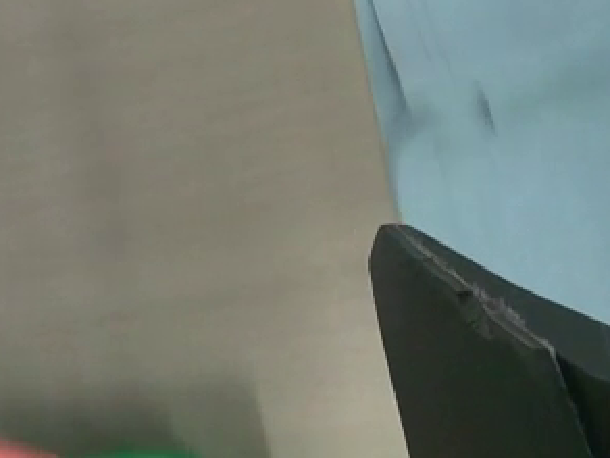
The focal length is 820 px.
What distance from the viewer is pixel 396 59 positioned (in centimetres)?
38.8

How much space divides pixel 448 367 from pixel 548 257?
0.905ft

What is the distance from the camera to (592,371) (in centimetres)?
8.7

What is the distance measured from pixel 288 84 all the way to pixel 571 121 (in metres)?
0.127

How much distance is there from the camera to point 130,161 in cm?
40.7

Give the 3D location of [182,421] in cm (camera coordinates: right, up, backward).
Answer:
(-6.1, -9.4, -40.7)

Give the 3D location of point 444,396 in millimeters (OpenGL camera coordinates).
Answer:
(19, -23, -122)

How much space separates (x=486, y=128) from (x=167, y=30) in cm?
16.0

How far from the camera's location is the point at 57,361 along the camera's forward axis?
0.415m

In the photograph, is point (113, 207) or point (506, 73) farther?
point (113, 207)

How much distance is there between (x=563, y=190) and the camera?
381 mm

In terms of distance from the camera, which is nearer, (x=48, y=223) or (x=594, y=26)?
(x=594, y=26)

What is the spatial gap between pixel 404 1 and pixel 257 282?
15.1cm

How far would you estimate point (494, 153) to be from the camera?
384 mm

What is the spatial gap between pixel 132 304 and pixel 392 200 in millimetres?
138

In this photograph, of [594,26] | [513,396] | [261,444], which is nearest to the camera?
[513,396]

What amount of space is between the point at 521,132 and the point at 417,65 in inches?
2.15

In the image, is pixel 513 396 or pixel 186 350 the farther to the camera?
pixel 186 350

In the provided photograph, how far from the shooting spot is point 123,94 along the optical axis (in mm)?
407

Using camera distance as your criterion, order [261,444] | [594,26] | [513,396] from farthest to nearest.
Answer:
[261,444]
[594,26]
[513,396]

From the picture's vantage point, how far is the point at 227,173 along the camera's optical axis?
40.1 cm

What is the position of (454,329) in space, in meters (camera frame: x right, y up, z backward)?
(0.020, -0.013, -0.117)

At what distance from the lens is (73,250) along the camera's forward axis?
1.354ft
